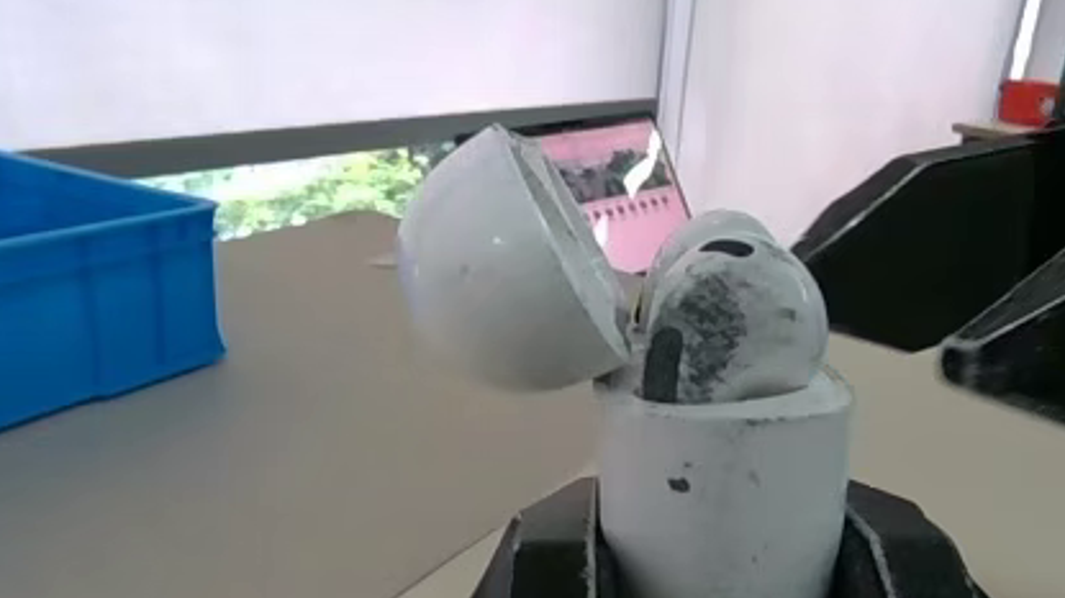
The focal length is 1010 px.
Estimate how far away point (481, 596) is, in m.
0.077
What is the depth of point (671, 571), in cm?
7.7
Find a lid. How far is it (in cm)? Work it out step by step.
Position in the image: (501, 293)
Edges: (435, 167), (569, 386)
Span in the image = √((569 − 435)² + (386 − 167)²) = 257 px
True span ≈ 1.9 cm
Distance = focal length × true span / span in the image = 1010 × 1.9 / 257 = 7.5 cm
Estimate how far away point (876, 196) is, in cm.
14.0
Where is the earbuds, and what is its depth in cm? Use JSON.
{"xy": [732, 316], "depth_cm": 7.5}
